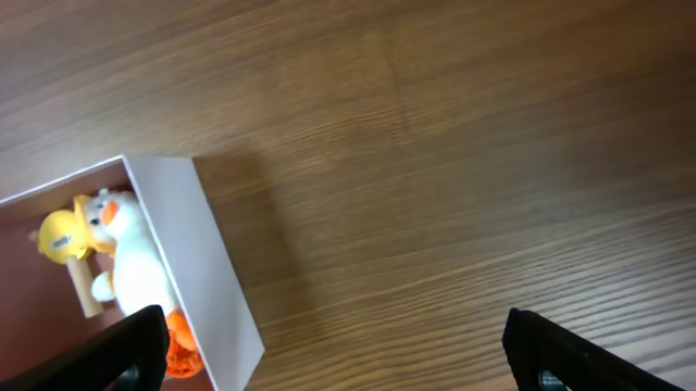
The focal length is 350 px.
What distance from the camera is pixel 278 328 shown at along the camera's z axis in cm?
32.5

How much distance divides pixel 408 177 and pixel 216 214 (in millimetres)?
175

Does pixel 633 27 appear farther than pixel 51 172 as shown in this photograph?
No

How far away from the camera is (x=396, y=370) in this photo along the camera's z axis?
1.057 feet

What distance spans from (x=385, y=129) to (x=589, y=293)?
0.756 ft

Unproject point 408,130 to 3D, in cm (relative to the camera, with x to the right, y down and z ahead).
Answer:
(5.5, -5.5, 30.6)

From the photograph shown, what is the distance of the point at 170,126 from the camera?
0.318 m

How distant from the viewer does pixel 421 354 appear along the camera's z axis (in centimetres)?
32.0

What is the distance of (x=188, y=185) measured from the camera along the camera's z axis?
298 mm

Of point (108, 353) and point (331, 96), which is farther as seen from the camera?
point (331, 96)

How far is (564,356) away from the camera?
0.234ft

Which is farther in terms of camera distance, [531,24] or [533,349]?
[531,24]

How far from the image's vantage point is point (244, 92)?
1.023ft

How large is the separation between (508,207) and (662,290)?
15.2cm

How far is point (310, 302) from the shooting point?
12.67 inches

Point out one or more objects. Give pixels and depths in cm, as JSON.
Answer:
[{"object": "box", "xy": [207, 261], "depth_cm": 28.1}]

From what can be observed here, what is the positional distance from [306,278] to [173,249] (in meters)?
0.120

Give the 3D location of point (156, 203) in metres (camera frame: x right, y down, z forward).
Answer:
(-0.130, 0.006, 0.242)
